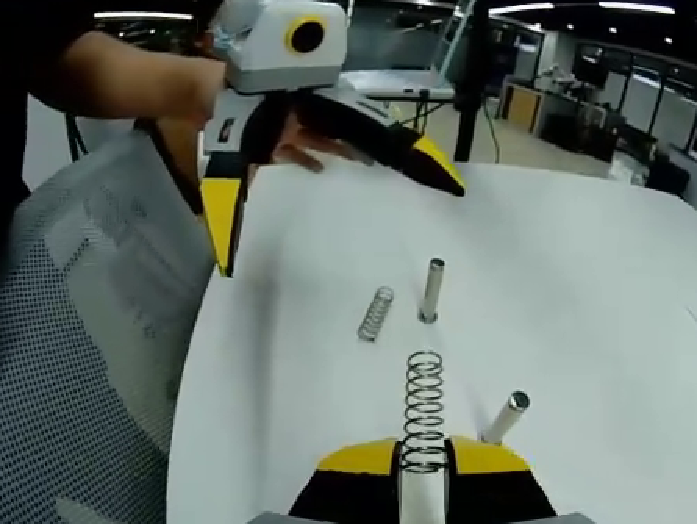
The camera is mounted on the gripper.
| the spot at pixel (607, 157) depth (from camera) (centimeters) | 381.5 |
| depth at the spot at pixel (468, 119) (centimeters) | 65.2 |
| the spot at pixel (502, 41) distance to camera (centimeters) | 441.2 |
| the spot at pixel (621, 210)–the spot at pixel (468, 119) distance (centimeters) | 38.7 |
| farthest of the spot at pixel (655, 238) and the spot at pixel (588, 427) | spot at pixel (655, 238) |
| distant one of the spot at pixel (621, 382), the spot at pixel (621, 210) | spot at pixel (621, 210) |
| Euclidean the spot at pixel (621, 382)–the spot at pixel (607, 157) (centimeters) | 548.5 |
